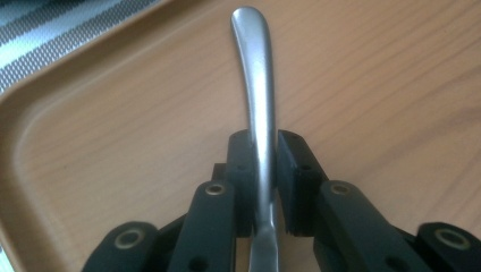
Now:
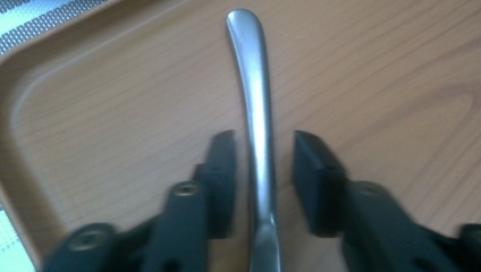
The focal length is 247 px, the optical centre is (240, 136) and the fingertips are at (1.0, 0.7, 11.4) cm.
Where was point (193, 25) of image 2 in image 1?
[199, 47]
